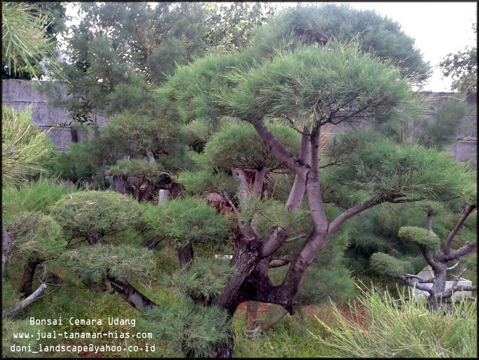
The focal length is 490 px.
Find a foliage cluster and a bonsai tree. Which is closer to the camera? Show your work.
Foliage cluster: pixel (95, 213), depth ≈ 366.4 cm
Bonsai tree: pixel (309, 114), depth ≈ 316.5 cm
Compare the depths: 316.5 < 366.4
Closer: bonsai tree
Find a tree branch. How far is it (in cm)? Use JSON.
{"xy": [352, 213], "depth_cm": 366.0}
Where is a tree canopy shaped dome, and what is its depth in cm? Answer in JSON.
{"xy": [320, 88], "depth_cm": 307.3}
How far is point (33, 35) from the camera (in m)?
2.697
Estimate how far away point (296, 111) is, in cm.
317.8
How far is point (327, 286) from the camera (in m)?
4.081
